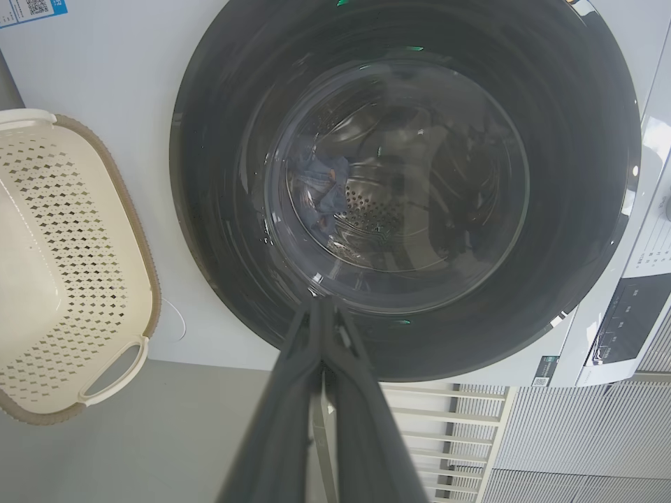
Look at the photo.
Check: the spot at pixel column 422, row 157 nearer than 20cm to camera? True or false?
False

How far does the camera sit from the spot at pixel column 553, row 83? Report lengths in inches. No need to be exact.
11in

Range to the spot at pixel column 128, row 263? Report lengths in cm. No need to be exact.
46cm

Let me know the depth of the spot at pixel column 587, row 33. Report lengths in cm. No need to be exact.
25cm

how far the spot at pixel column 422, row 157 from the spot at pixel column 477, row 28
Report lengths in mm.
136mm

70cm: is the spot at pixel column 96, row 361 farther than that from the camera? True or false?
False

